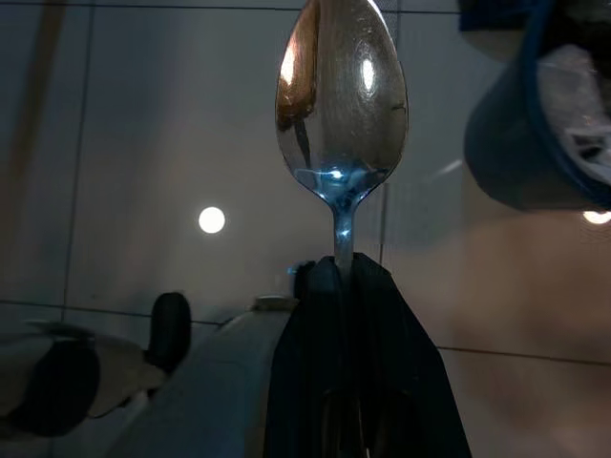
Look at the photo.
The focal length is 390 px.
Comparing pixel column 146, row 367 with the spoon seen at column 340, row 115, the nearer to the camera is the spoon seen at column 340, row 115.
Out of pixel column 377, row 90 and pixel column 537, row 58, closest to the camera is pixel column 377, row 90.
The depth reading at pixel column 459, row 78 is 61.7 cm.
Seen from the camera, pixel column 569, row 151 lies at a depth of 33.7 cm.
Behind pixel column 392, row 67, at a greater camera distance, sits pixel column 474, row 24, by 49.8 cm.
